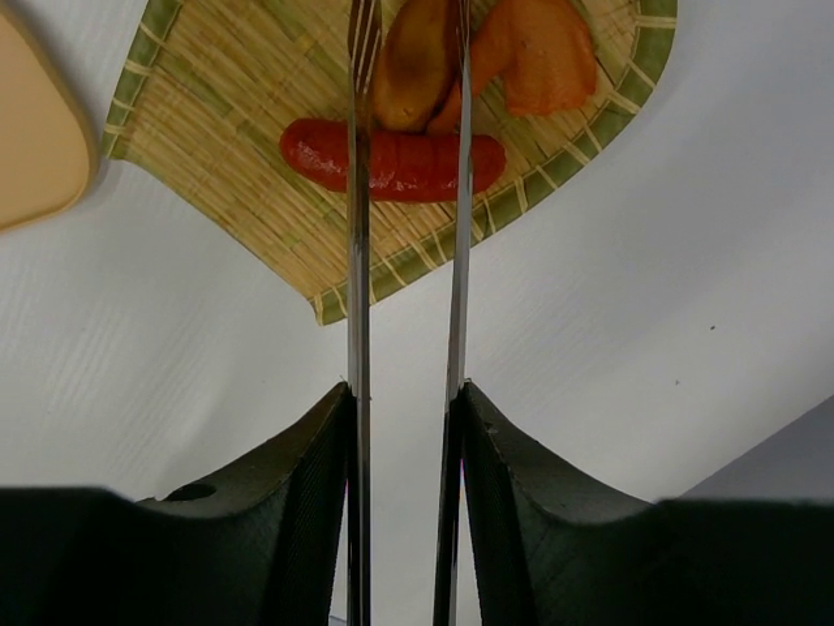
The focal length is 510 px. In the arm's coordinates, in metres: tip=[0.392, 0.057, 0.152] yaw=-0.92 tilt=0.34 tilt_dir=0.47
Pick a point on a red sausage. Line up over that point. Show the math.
Red sausage: pixel (412, 166)
Where the gripper would land: (392, 240)
Gap right in the picture ≈ 0.008 m
Gap up in the picture ≈ 0.039 m
Picture right, in the arm's axes = (cos(yaw), sin(yaw)) = (cos(-0.92), sin(-0.92)) = (0.606, -0.796)
Picture up, in the arm's axes = (-sin(yaw), cos(yaw)) = (0.796, 0.606)
Move = gap right · picture right + gap up · picture up = 0.008 · (0.606, -0.796) + 0.039 · (0.796, 0.606) = (0.036, 0.017) m
New position = tip + move = (0.392, 0.057) + (0.036, 0.017) = (0.428, 0.074) m
Length of the move = √(0.036² + 0.017²) = 0.040 m
Lined up already (within 0.02 m)? 0.040 ≥ 0.02, so no
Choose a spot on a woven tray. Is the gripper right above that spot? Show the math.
Woven tray: pixel (222, 72)
Where the gripper would land: (392, 240)
Gap right in the picture ≈ -0.068 m
Gap up in the picture ≈ 0.073 m
Picture right, in the arm's axes = (cos(yaw), sin(yaw)) = (cos(-0.92), sin(-0.92)) = (0.606, -0.796)
Picture up, in the arm's axes = (-sin(yaw), cos(yaw)) = (0.796, 0.606)
Move = gap right · picture right + gap up · picture up = -0.068 · (0.606, -0.796) + 0.073 · (0.796, 0.606) = (0.017, 0.098) m
New position = tip + move = (0.392, 0.057) + (0.017, 0.098) = (0.409, 0.155) m
Length of the move = √(0.017² + 0.098²) = 0.099 m
Lined up (within 0.02 m)? 0.099 ≥ 0.02, so no
